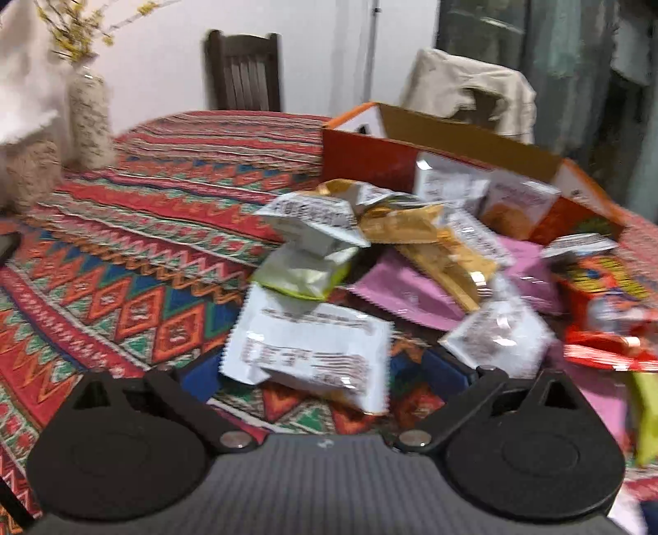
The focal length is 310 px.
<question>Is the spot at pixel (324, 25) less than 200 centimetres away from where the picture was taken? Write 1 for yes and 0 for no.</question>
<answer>1</answer>
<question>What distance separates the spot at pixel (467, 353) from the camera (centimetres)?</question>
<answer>about 13.4 centimetres</answer>
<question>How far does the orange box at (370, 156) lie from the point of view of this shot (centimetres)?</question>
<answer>about 26.1 centimetres</answer>
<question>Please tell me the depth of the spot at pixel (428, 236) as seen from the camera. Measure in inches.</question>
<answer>about 6.7 inches</answer>
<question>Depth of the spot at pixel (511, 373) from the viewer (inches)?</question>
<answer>about 5.0 inches</answer>
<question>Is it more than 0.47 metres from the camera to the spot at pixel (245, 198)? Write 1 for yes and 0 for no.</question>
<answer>0</answer>
